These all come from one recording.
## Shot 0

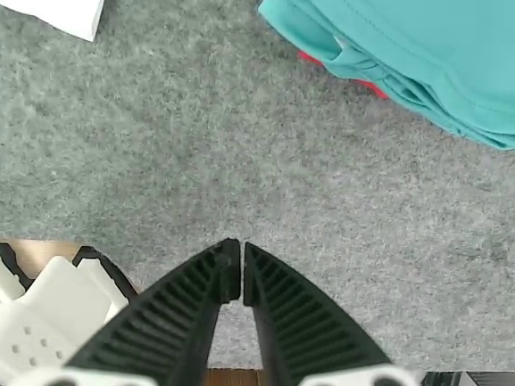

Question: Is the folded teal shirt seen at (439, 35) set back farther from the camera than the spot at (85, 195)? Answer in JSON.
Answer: {"result": false}

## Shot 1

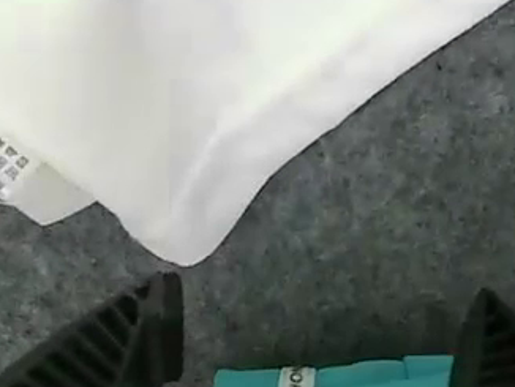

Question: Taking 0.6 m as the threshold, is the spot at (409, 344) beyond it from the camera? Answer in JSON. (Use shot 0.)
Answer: {"result": false}

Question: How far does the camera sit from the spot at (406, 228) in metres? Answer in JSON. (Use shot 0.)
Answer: {"result_m": 0.256}

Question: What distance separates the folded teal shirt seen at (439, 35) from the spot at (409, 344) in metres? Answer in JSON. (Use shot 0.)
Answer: {"result_m": 0.218}

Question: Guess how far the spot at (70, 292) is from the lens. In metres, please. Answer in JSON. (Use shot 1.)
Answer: {"result_m": 0.212}

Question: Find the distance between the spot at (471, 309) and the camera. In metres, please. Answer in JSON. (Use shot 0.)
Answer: {"result_m": 0.285}

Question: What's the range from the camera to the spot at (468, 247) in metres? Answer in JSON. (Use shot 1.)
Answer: {"result_m": 0.210}

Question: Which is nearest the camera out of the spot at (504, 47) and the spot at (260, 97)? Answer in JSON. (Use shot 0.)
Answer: {"result": "spot at (504, 47)"}

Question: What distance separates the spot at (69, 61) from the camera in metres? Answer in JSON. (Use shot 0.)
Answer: {"result_m": 0.205}

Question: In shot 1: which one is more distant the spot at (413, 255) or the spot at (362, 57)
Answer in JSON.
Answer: {"result": "spot at (413, 255)"}

